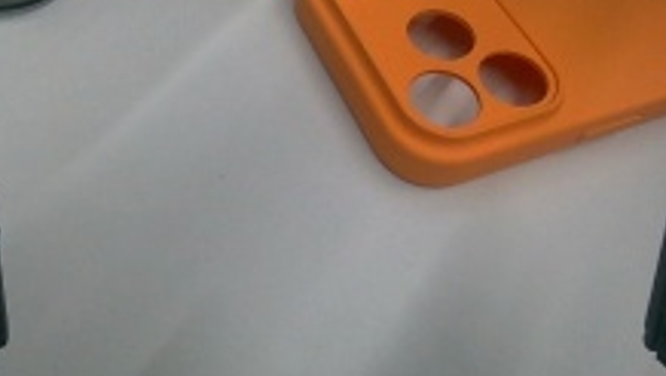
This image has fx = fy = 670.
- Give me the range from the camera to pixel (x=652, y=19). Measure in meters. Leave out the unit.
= 0.190
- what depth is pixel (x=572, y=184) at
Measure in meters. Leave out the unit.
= 0.171
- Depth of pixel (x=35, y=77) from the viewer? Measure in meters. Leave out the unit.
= 0.160
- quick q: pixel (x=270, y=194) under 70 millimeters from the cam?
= No
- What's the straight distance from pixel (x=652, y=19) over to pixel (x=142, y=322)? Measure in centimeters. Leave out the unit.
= 15.7
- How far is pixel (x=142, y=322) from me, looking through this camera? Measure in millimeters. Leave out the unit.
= 133
